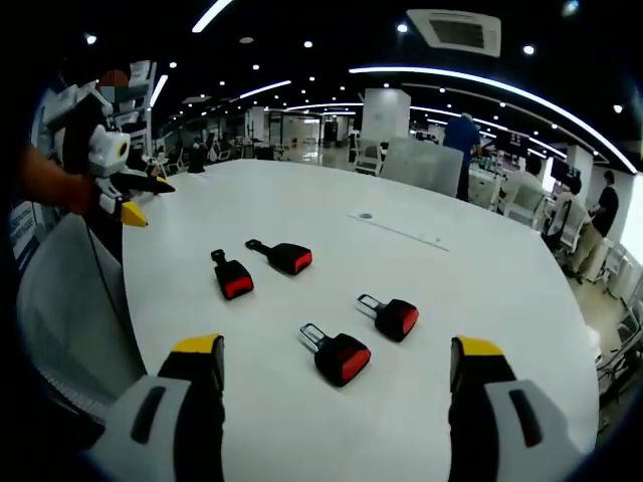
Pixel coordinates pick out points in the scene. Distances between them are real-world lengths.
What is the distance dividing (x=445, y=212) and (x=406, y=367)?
64.4 cm

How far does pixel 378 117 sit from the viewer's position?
16.231ft

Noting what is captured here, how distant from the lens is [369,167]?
10.682ft

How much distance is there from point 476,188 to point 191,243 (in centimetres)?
317.5

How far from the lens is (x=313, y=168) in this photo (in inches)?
49.76

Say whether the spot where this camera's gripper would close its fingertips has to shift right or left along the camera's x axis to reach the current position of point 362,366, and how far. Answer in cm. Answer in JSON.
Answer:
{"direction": "right", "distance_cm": 3.0}

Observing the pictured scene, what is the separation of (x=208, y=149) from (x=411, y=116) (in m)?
6.29

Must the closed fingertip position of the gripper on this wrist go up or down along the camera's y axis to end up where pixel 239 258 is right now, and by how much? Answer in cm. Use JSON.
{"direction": "up", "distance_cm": 3.9}

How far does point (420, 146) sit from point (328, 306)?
3.786 feet

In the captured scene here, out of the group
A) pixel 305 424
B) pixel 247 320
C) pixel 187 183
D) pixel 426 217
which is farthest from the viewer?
pixel 187 183

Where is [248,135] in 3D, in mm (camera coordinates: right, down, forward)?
(-2526, -3479, 5612)

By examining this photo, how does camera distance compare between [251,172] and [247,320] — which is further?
[251,172]

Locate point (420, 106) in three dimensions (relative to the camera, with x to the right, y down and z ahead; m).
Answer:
(2.893, -4.457, 5.235)

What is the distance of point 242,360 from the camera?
20.2cm

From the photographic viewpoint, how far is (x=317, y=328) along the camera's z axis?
0.825ft

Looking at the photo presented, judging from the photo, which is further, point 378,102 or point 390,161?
point 378,102

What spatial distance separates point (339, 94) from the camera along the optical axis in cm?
550.7

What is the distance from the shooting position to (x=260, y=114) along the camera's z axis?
5.61m

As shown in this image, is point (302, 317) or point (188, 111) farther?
point (188, 111)

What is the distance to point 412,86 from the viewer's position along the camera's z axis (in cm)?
446.0

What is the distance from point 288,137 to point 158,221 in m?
6.32

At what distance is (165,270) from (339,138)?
20.894 feet

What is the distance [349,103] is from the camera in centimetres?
557.7

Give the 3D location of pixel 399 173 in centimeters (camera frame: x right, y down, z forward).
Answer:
(40.7, -42.9, 114.1)

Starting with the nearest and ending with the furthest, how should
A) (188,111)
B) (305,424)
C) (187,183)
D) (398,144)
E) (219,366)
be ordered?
(219,366) → (305,424) → (187,183) → (398,144) → (188,111)

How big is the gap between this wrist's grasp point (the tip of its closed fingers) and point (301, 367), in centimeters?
11.3

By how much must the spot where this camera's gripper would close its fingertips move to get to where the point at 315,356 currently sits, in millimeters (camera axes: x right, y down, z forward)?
(-19, 55, 77)
